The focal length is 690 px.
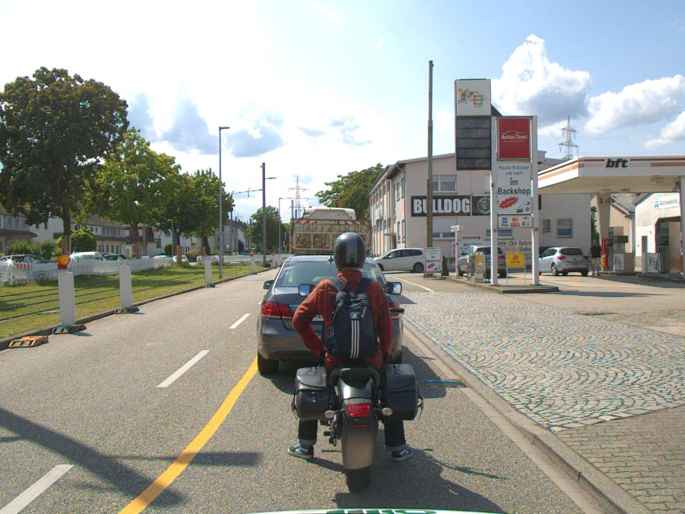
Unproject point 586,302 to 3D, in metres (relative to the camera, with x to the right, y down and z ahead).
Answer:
(6.70, 1.18, 18.93)

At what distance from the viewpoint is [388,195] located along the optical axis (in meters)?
63.3

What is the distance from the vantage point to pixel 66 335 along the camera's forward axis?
13.8m

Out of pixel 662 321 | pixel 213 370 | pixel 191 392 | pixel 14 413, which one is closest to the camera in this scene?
pixel 14 413

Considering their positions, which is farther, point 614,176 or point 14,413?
point 614,176

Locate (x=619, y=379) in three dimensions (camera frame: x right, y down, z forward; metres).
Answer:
(3.17, 1.34, 7.93)

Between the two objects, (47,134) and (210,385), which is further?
(47,134)

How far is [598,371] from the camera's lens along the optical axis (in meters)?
8.46

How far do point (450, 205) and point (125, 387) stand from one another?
43291 mm

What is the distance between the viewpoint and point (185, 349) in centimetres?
1101

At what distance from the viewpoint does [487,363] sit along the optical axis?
373 inches

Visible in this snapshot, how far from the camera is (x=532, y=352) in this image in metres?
10.2

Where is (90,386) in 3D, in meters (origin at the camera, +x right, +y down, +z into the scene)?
(-3.01, 1.46, 8.25)

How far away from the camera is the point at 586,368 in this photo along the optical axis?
8.75 meters

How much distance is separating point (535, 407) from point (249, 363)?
4.40 meters

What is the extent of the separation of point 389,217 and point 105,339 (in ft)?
169

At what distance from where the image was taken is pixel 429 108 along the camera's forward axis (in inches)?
1446

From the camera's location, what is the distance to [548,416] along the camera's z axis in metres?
6.38

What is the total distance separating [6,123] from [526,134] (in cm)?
3068

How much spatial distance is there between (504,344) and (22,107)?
3568 centimetres

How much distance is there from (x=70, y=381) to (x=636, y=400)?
6.46m

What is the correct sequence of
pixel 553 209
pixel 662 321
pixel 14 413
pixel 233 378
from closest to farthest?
pixel 14 413 → pixel 233 378 → pixel 662 321 → pixel 553 209
